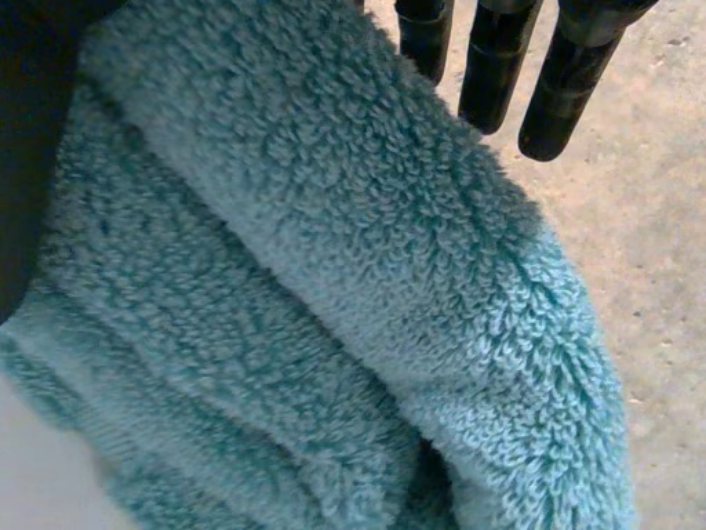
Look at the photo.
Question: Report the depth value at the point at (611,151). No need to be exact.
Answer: Roughly 483 millimeters

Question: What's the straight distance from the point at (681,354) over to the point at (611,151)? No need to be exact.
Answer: Roughly 192 millimeters

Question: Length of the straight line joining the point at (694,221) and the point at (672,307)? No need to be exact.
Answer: Roughly 76 millimeters

